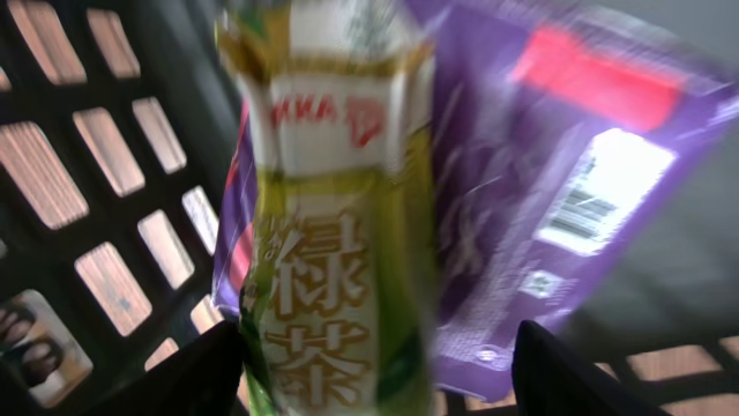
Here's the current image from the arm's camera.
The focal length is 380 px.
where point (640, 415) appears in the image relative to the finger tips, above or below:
below
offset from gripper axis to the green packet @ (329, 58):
left 1 cm / up 7 cm
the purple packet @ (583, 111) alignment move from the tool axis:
right 5 cm / up 5 cm
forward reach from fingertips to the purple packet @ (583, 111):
2 cm
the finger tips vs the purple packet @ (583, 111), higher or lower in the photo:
lower
